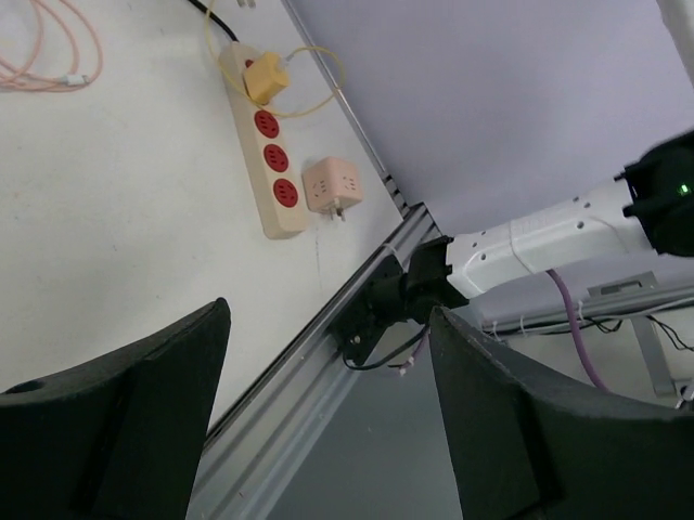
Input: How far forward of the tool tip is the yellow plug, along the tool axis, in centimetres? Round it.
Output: Approx. 39 centimetres.
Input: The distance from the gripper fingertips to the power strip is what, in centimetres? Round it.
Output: 36 centimetres from the fingertips.
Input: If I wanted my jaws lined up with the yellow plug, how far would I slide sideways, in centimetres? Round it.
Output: Just about 9 centimetres left.
